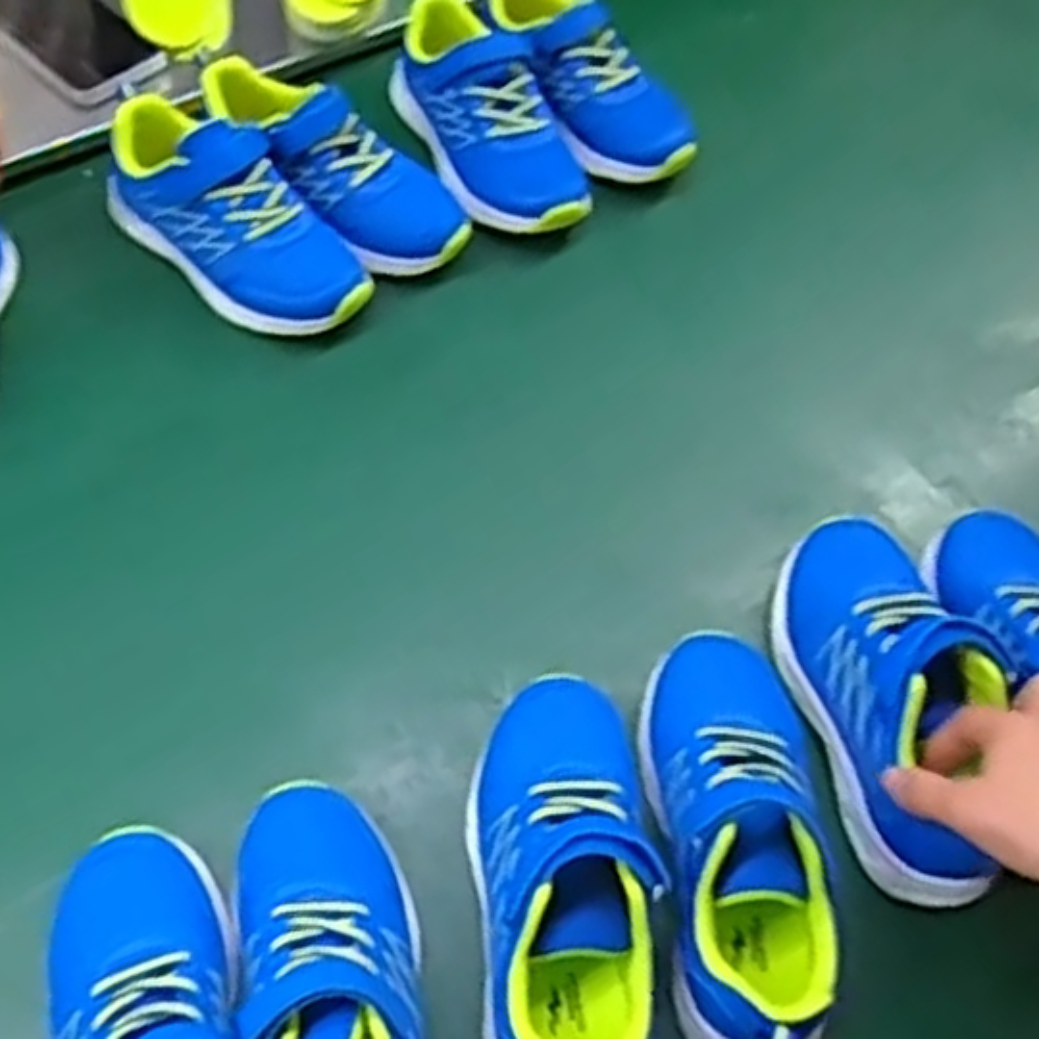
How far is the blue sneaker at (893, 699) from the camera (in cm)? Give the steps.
Opposite edges: (834, 517), (986, 892)
True size across the view ≈ 20.2 cm
Size in the image = sqrt((986 - 834)^2 + (892 - 517)^2) = 405 px
Focal length ≈ 1220 px
Distance = focal length * true size / size in the image = 1220 * 20.2 / 405 = 60.8 cm
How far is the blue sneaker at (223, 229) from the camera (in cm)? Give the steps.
Opposite edges: (113, 114), (348, 321)
True size across the view ≈ 19.7 cm
Size in the image = sqrt((348 - 113)^2 + (321 - 114)^2) = 313 px
Distance = focal length * true size / size in the image = 1220 * 19.7 / 313 = 76.8 cm
